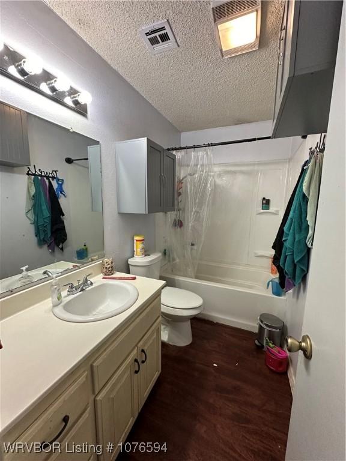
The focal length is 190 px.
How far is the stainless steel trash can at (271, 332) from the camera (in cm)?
174.2
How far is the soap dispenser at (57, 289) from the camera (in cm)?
101.2
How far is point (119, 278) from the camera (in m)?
1.393
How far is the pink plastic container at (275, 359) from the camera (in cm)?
153.5
